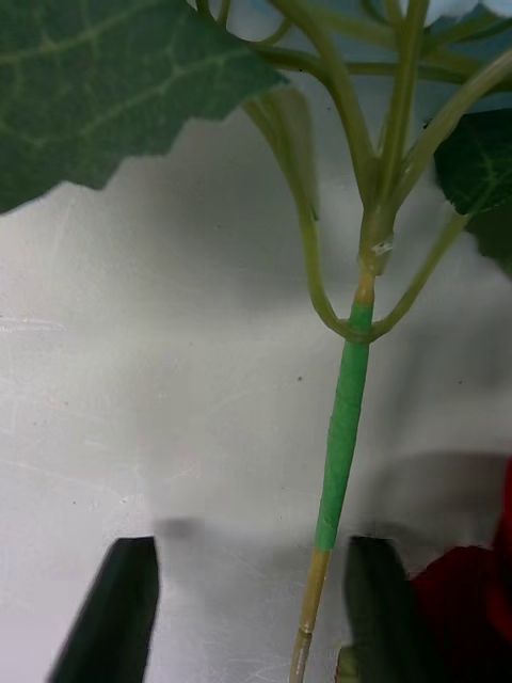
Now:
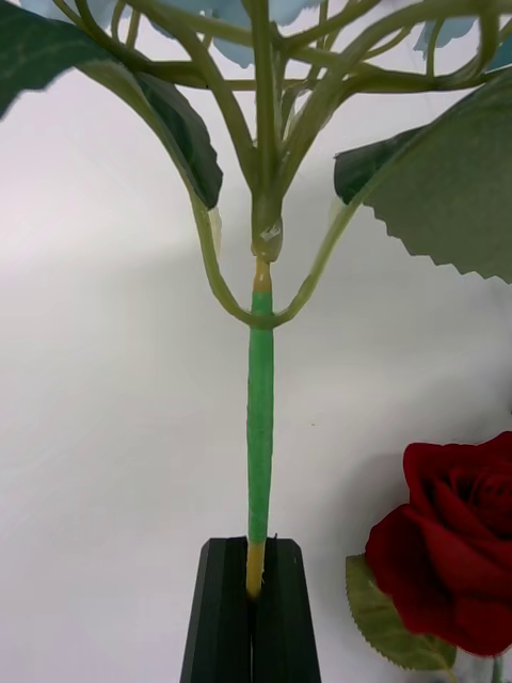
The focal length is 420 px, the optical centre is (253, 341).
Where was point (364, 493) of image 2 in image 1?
[389, 519]
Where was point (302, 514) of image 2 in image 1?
[264, 544]
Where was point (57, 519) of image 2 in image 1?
out of view
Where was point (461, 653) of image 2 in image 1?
out of view
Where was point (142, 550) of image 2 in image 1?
out of view
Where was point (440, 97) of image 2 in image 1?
out of view
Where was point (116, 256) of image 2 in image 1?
out of view
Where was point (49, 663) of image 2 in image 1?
out of view
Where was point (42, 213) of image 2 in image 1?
out of view
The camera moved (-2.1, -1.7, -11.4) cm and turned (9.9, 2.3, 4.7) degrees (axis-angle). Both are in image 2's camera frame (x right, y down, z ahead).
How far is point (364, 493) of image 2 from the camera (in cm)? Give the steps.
In image 1: (389, 519)
Lens distortion: small
With the camera's turn undone = (389, 519) rotated by (-9.9, -2.3, -4.7) degrees = (400, 596)
Shift in y = 596 − 493 = 103 px
Pixels from centre = 596 − 341 = 255 px
Depth = (focal length × move down − pixels from centre × move ahead) ÷ shift = (420 × (-1.7) − 255 × (-11.4)) ÷ 103 = (-714 − (-2907)) ÷ 103 = 2193 ÷ 103 = 21.3 cm
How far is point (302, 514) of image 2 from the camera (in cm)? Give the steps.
In image 1: (264, 544)
Lens distortion: small
With the camera's turn undone = (264, 544) rotated by (-9.9, -2.3, -4.7) degrees = (269, 641)
Shift in y = 641 − 514 = 127 px
Pixels from centre = 641 − 341 = 300 px
Depth = (focal length × move down − pixels from centre × move ahead) ÷ shift = (420 × (-1.7) − 300 × (-11.4)) ÷ 127 = (-714 − (-3420)) ÷ 127 = 2706 ÷ 127 = 21.3 cm
